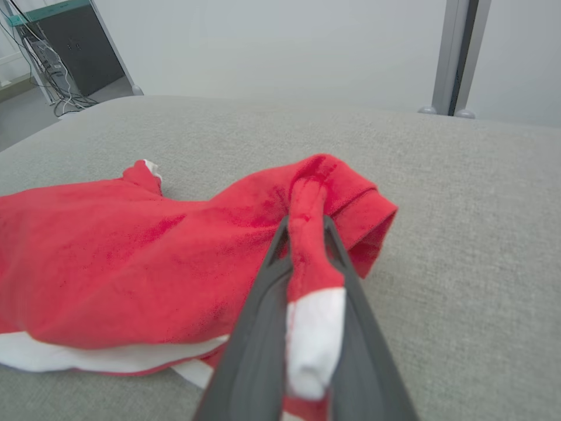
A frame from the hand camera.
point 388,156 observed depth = 0.25 meters.
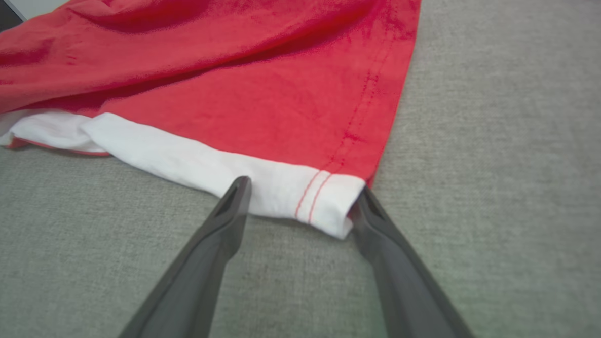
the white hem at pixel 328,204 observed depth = 0.09 meters.
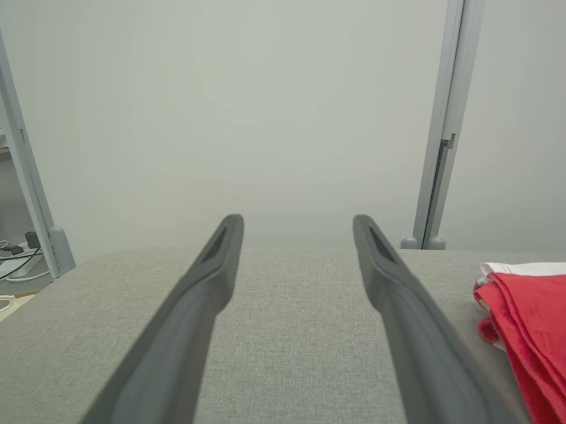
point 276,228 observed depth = 0.78 meters.
